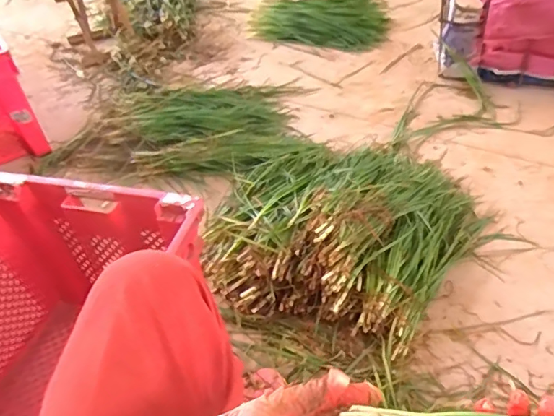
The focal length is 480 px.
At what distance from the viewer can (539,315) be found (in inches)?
36.29

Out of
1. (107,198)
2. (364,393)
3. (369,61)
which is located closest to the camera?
(364,393)

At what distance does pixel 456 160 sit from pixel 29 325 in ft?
3.74

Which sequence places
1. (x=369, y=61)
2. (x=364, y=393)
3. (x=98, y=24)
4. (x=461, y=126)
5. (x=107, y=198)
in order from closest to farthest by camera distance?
(x=364, y=393) < (x=107, y=198) < (x=461, y=126) < (x=369, y=61) < (x=98, y=24)

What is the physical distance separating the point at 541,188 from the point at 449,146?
0.974 ft

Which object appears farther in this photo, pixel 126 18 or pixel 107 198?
pixel 126 18

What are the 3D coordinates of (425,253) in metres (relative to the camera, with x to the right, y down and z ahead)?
(0.330, 0.100, 1.017)

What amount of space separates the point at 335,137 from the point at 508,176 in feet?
1.71

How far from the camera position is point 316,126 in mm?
1525

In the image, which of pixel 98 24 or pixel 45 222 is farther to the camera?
pixel 98 24

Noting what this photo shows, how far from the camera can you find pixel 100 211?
94.3cm

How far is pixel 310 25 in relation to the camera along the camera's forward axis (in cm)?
198.6

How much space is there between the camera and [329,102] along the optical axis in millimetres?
1634

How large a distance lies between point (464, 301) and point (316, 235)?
36.0 cm

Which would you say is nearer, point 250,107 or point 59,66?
point 250,107

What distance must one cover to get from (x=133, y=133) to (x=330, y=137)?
0.58 m

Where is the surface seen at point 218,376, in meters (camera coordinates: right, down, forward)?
(-0.063, 0.186, 0.523)

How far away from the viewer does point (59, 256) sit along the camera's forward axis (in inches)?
41.62

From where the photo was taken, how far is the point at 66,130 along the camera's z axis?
5.808 ft

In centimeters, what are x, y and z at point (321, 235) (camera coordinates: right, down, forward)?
(9.5, 5.8, 97.6)

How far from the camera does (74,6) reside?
1.93 m

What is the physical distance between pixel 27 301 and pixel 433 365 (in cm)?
84.2

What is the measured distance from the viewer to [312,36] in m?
1.97
